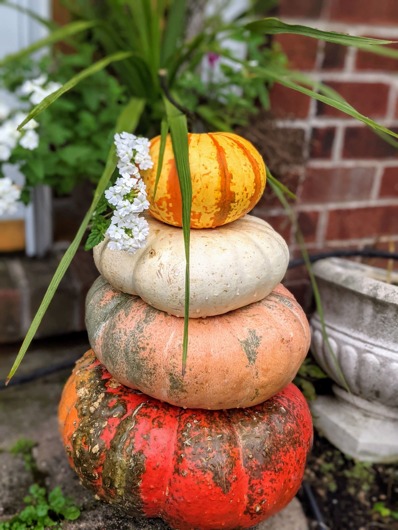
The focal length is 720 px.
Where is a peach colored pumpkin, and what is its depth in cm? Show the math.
Position in the image: (213, 348)
Opposite edges: (89, 339), (304, 356)
Size in pixels = sqrt((304 - 89)^2 + (356 - 339)^2) = 216 px
True size ≈ 21.7 cm
Depth = focal length * true size / size in pixels = 720 * 21.7 / 216 = 72.3 cm
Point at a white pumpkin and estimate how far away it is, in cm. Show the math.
Position in the image: (212, 266)
Opposite edges: (100, 272), (288, 259)
Size in pixels = sqrt((288 - 100)^2 + (272 - 259)^2) = 188 px
True size ≈ 18.6 cm
Depth = focal length * true size / size in pixels = 720 * 18.6 / 188 = 71.2 cm
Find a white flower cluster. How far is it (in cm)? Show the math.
Position in the image: (129, 195)
Opposite edges: (126, 250), (132, 134)
Size in pixels = sqrt((132 - 126)^2 + (250 - 134)^2) = 116 px
True size ≈ 11.0 cm
Depth = focal length * true size / size in pixels = 720 * 11.0 / 116 = 68.3 cm
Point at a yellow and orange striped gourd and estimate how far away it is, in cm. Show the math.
Position in the image: (209, 179)
Opposite edges: (148, 194), (265, 167)
Size in pixels = sqrt((265 - 148)^2 + (194 - 167)^2) = 120 px
True size ≈ 11.9 cm
Depth = focal length * true size / size in pixels = 720 * 11.9 / 120 = 71.4 cm
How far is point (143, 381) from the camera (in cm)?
72.6
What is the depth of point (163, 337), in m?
0.718
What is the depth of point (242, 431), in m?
0.740
